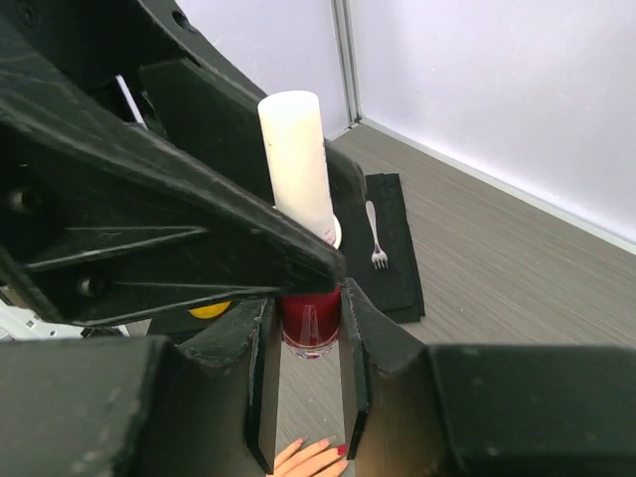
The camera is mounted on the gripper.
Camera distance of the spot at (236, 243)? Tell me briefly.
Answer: Estimated at 9.6 centimetres.
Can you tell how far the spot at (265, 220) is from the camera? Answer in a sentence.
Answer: It's roughly 9.5 centimetres from the lens.
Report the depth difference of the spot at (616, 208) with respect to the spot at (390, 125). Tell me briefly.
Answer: -34.7 centimetres.
